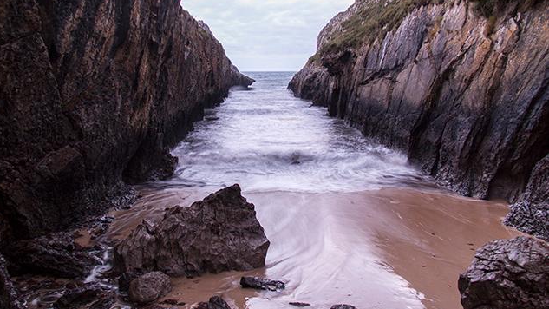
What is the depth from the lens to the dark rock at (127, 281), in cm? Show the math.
Opposite edges: (136, 271), (120, 290)
Physical span across the view ≈ 36.6 cm
Span in the image = √((136 - 120)² + (290 - 271)²) = 25 px
Focal length ≈ 420 px
Depth = focal length × physical span / span in the image = 420 × 36.6 / 25 = 614.9 cm
